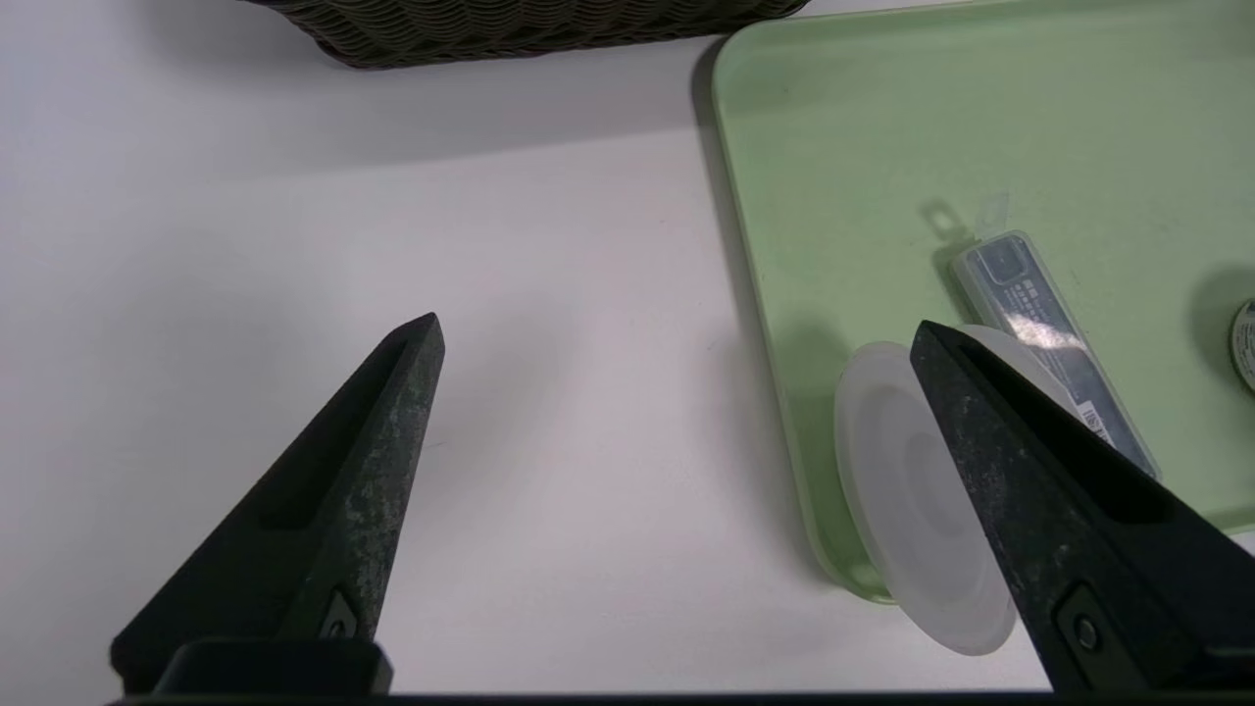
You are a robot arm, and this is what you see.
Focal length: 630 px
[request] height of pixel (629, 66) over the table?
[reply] Its height is 0 millimeters.
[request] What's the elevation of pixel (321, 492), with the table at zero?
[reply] Its height is 188 millimeters.
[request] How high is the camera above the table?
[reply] The camera is at 269 millimeters.
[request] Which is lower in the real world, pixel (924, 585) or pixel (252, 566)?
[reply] It's pixel (924, 585).
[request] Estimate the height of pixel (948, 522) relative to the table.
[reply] Its height is 60 millimeters.
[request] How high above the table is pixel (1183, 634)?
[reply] It's 207 millimeters up.
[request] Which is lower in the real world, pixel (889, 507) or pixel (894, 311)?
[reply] Pixel (894, 311) is lower.
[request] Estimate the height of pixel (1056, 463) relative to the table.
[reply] It's 190 millimeters up.
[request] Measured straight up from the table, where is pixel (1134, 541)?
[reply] Its height is 200 millimeters.
